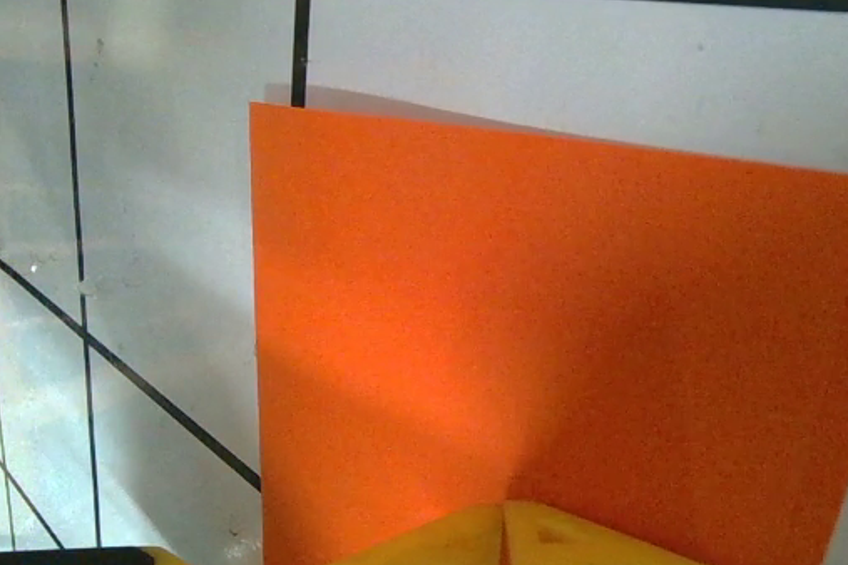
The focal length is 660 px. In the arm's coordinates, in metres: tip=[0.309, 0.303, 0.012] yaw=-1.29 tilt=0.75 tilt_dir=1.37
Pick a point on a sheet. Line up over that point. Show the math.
Sheet: pixel (559, 320)
Where the gripper would land: (511, 533)
Error right in the image ~ 0.009 m
Error up in the image ~ 0.033 m
Image right, in the arm's axes = (cos(yaw), sin(yaw)) = (cos(-1.29), sin(-1.29)) = (0.277, -0.961)
Image up, in the arm's axes = (-sin(yaw), cos(yaw)) = (0.961, 0.277)
Move = error right * image right + error up * image up = 0.009 * (0.277, -0.961) + 0.033 * (0.961, 0.277) = (0.034, 0.000) m
Target = tip + move = (0.309, 0.303) + (0.034, 0.000) = (0.343, 0.303) m
Distance to move = sqrt(0.034**2 + 0.000**2) = 0.034 m
Lined up to begin with (within 0.02 m)? 0.034 >= 0.02, so no
